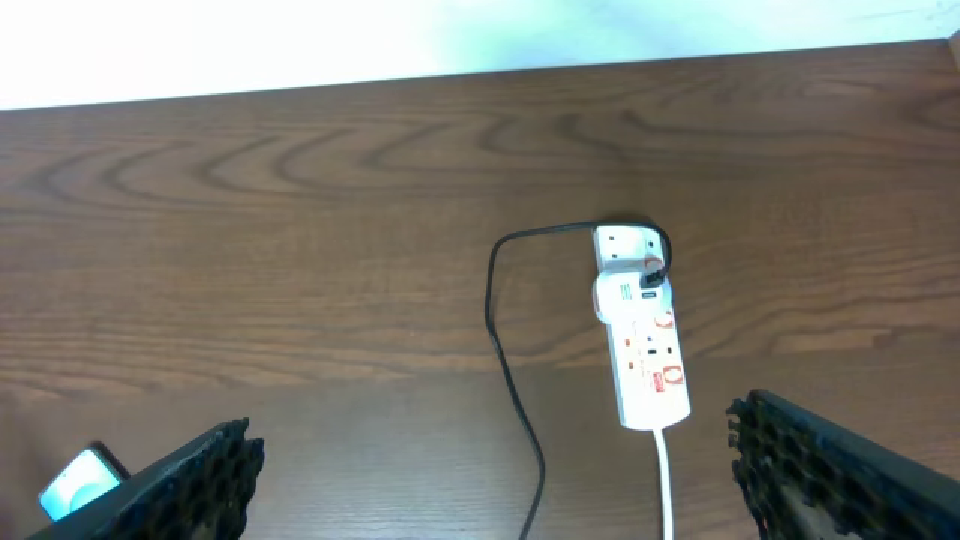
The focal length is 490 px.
Suppose the picture is mirrored top-to-bottom. Is the phone then to the left or right of the white adapter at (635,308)?
left

If the robot must leave behind whichever item appears nearer the bottom of the photo, which of the phone or the white adapter does it take?
the white adapter

Suppose a haze effect is added that grows stronger toward the bottom of the picture; which of the white adapter or the phone looks hazier?
the phone

If the arms must not cross, with one working from the image's left and the other from its right, which object goes to the left arm, the white adapter or the phone?
the phone

